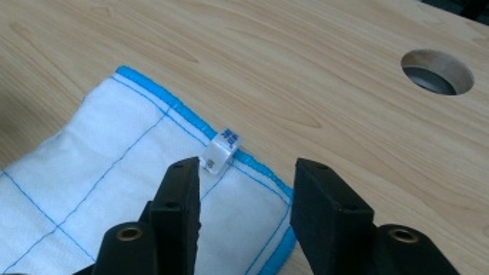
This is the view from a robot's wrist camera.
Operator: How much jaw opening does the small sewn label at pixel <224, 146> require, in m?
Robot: Roughly 0.012m.
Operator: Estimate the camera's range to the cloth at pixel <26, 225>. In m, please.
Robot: Looks like 0.146m.
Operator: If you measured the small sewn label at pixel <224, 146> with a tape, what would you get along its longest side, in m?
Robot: It's about 0.024m long.
